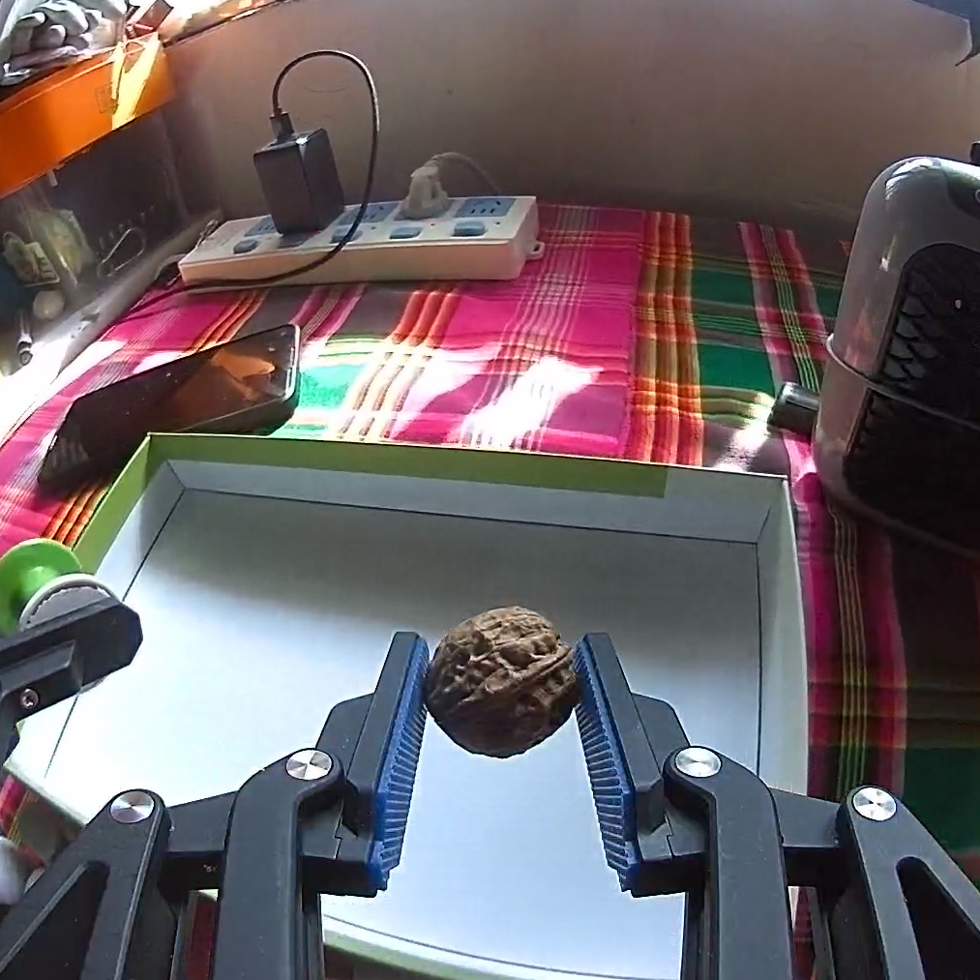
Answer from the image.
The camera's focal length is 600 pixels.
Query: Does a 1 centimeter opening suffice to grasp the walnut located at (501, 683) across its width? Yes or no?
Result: no
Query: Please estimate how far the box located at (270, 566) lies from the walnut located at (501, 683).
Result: approx. 13.5 centimeters
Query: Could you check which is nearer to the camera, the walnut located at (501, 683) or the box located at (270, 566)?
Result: the walnut
